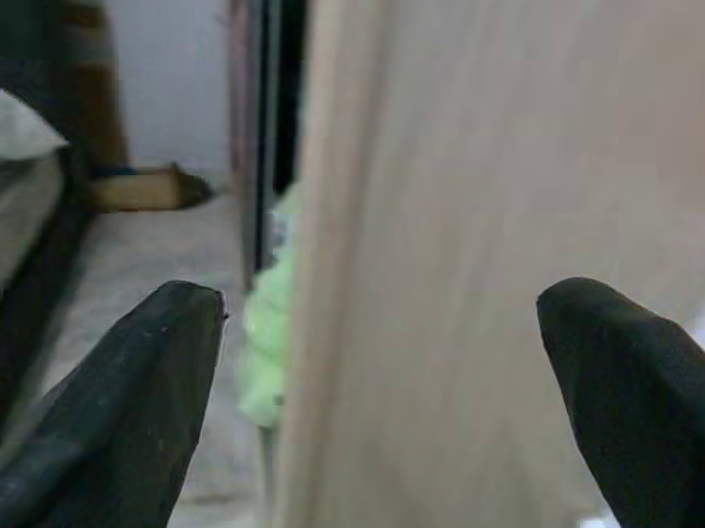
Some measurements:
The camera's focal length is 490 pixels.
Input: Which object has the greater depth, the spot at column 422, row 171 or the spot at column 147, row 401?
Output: spot at column 422, row 171
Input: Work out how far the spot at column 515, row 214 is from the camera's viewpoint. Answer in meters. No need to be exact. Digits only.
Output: 0.23
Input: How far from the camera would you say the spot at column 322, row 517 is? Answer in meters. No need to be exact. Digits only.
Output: 0.34
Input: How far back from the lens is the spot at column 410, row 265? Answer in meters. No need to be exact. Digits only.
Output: 0.24
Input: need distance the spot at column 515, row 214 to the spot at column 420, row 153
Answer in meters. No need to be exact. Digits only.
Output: 0.06
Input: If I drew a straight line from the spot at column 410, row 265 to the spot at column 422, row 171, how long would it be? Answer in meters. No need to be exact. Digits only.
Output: 0.05
